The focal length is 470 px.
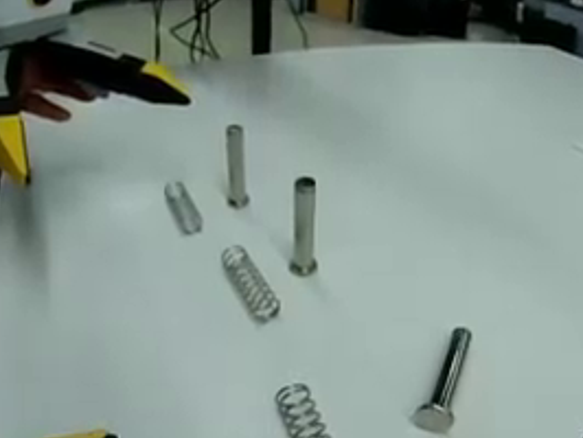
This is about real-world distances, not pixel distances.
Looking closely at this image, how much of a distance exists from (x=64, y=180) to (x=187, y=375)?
25.1 centimetres

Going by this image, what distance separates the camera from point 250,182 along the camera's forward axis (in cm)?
36.5

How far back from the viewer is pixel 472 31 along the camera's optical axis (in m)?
4.70

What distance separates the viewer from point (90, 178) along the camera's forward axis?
380mm

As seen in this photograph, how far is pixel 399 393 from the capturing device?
198 millimetres

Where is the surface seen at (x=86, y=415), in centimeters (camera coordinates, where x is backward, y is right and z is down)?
(-18.7, -9.7, 8.9)

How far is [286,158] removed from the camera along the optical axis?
1.314 ft

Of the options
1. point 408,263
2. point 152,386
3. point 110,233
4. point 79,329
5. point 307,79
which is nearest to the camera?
point 152,386

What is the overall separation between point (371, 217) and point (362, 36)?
4619 mm

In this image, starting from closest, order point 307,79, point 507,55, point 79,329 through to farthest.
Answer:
point 79,329 → point 307,79 → point 507,55

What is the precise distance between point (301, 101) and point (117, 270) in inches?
13.02

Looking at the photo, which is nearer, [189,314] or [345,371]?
[345,371]

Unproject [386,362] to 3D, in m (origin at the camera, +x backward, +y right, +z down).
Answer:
(-0.213, 0.045, 0.069)

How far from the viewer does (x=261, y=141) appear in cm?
43.5

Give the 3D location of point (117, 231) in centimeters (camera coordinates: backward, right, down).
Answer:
(-31.1, -12.3, 0.7)

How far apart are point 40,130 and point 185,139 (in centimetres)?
19.9

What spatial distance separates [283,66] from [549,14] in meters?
4.75

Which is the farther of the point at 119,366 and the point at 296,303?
the point at 296,303

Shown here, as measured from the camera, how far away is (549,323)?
230mm

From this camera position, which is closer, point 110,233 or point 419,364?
point 419,364

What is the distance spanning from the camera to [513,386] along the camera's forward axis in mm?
196

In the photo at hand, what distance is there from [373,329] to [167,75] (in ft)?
0.80

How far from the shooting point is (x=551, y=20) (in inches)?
158.79
